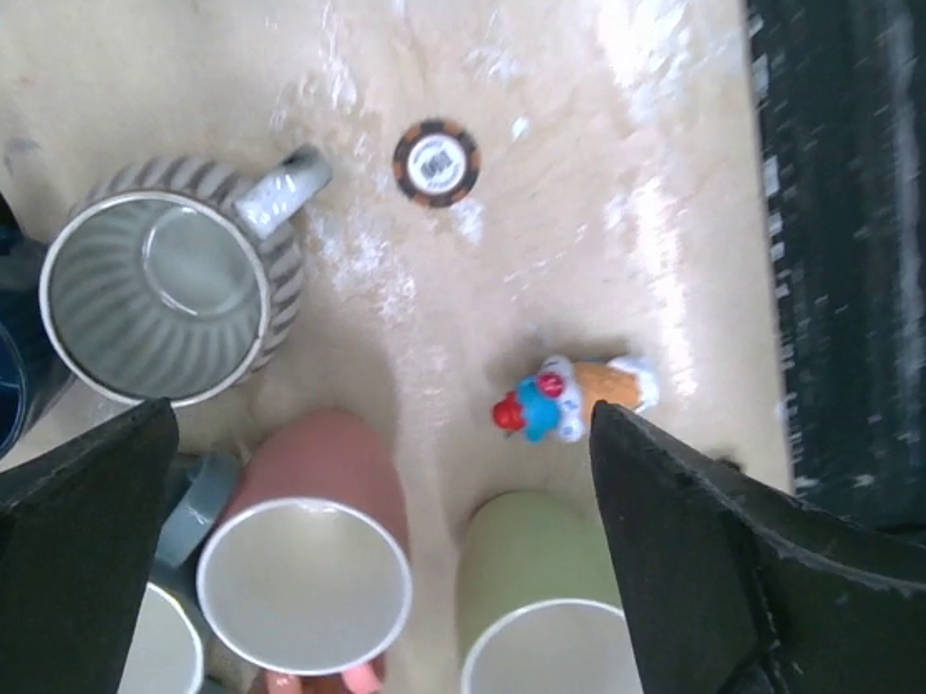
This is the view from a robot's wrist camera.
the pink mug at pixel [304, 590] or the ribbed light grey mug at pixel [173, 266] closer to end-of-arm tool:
the pink mug
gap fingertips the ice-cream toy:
7.3 inches
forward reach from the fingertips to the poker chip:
7.2 inches
